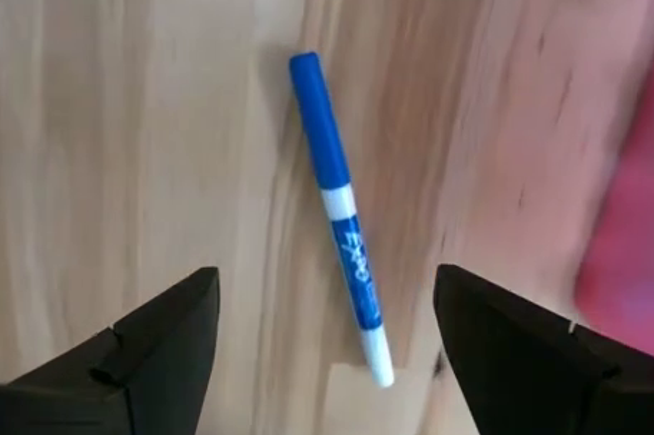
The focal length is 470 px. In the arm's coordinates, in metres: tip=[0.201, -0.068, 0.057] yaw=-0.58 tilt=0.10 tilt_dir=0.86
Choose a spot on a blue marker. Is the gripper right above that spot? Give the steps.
Blue marker: at (339, 216)
Spot straight below the gripper: (314, 206)
Error right in the picture ≈ 0.008 m
Error up in the picture ≈ -0.002 m
Picture right, in the arm's axes = (cos(yaw), sin(yaw)) = (cos(-0.58), sin(-0.58)) = (0.836, -0.548)
Picture up, in the arm's axes = (-sin(yaw), cos(yaw)) = (0.548, 0.836)
Move = error right · picture right + error up · picture up = 0.008 · (0.836, -0.548) + (-0.002) · (0.548, 0.836) = (0.006, -0.006) m
New position = tip + move = (0.201, -0.068) + (0.006, -0.006) = (0.207, -0.074) m
Length of the move = √(0.006² + (-0.006)²) = 0.008 m
Lined up (within 0.02 m)? 0.008 < 0.02, so yes
